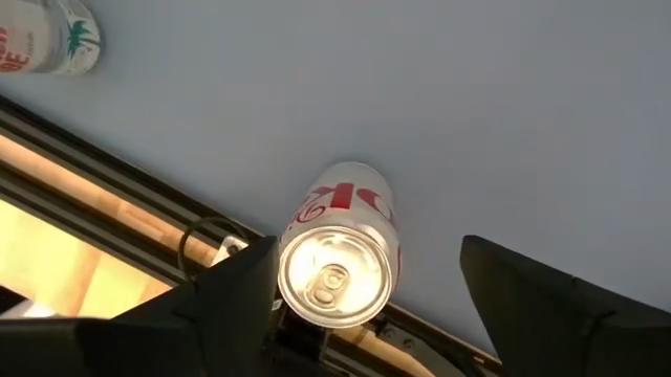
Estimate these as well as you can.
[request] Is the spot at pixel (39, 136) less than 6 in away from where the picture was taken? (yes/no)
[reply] No.
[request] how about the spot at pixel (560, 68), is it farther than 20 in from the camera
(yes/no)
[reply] No.
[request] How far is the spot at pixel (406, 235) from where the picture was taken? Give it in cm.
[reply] 27.0
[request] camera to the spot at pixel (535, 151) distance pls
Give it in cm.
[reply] 25.4
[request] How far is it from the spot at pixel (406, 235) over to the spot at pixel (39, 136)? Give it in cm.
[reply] 27.7
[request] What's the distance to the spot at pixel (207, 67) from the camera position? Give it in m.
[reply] 0.236
